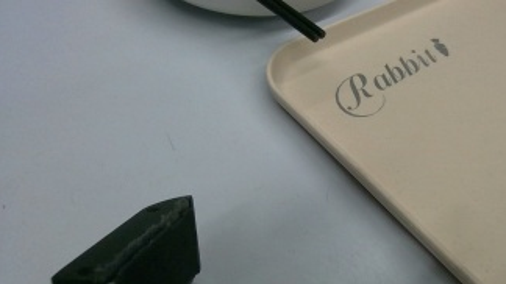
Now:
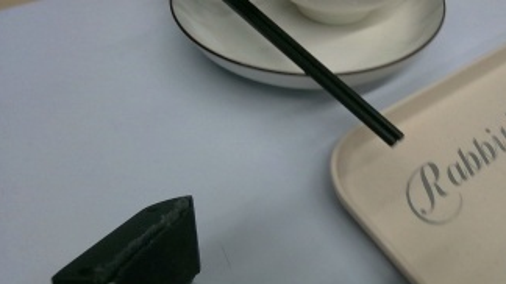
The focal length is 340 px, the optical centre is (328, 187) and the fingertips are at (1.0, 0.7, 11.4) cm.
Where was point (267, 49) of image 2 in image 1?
out of view
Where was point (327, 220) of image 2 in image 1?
[263, 116]
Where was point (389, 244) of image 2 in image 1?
[318, 127]
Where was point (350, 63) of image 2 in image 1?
out of view
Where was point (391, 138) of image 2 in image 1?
[314, 35]
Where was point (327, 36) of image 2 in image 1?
out of view
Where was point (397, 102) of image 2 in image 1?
[330, 24]
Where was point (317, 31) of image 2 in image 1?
out of view
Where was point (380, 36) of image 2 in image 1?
out of view
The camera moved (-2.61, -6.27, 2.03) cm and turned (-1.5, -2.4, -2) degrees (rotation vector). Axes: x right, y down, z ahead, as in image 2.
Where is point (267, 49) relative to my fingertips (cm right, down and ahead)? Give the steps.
Match in image 1: out of view, so can't triangulate
Depth ≈ 22.9 cm
Right of the camera = (x - centre x) · depth / focal length = (267 - 328) · 22.9 / 340 = -4.1 cm
Down from the camera = (y - centre y) · depth / focal length = (49 - 187) · 22.9 / 340 = -9.3 cm
Offset = (right, down, depth) - fingertips = (-4.1, -9.3, 22.9) - (1.0, 0.7, 11.4) = (-5.1, -10.0, 11.5) cm
Between the fingers? no
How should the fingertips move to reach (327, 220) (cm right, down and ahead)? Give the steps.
Match in image 1: (263, 116)
Lens distortion: small
Corrected for the turn = (263, 116) rotated by (1.5, 2.4, 2) degrees = (280, 105)
Parallax in y = 105 - 220 = -115 px
Pixels from centre = 105 - 187 = -82 px
Depth = (focal length · move down - pixels from centre · move ahead) / parallax = (340 · (-6.27) - (-82) · 2.03) / (-115) = (-2131.8 - (-166.46)) / (-115) = -1965.34 / (-115) = 17.1 cm
Right of the camera = (x - centre x) · depth / focal length = (327 - 328) · 17.1 / 340 = -0.1 cm
Down from the camera = (y - centre y) · depth / focal length = (220 - 187) · 17.1 / 340 = 1.7 cm
Offset = (right, down, depth) - fingertips = (-0.1, 1.7, 17.1) - (1.0, 0.7, 11.4) = (-1.1, 1.0, 5.7) cm
Between the fingers? no
